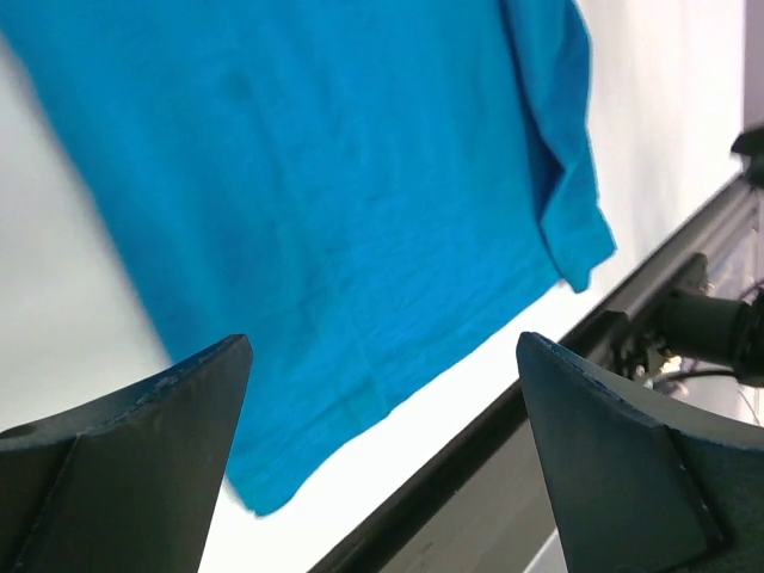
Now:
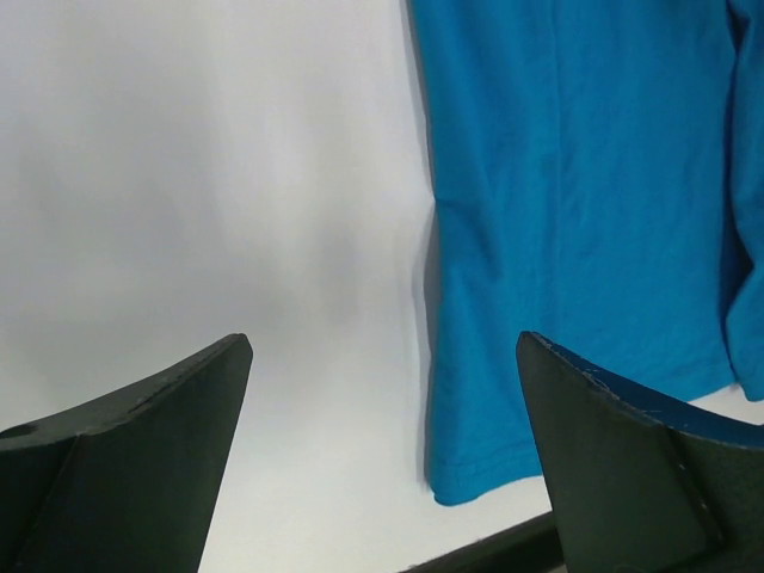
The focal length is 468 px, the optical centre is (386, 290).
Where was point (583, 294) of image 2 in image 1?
[390, 248]
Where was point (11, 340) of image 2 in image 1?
out of view
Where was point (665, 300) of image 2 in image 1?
[480, 224]
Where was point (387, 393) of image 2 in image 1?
hidden
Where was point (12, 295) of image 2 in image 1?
out of view
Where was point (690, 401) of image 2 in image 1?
[524, 308]
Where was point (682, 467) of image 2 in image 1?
on the gripper
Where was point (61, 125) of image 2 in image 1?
out of view
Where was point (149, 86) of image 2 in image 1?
out of view
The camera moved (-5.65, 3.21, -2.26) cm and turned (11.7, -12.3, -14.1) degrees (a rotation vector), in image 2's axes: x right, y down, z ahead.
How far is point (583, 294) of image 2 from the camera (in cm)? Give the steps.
In image 1: (390, 248)
Lens distortion: small
With the camera's turn undone = (390, 248) rotated by (-11.7, 12.3, 14.1) degrees = (490, 358)
Disparity in x = 490 - 583 = -93 px
Pixels from centre = 490 - 386 = 104 px
Depth = (focal length · move right - pixels from centre · move ahead) / disparity = (468 · (-5.65) - 104 · (-2.26)) / (-93) = (-2644.2 - (-235.04)) / (-93) = -2409.16 / (-93) = 25.9 cm
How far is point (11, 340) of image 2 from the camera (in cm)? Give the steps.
In image 1: out of view, so can't triangulate
Depth by eye ≈ 15.5 cm
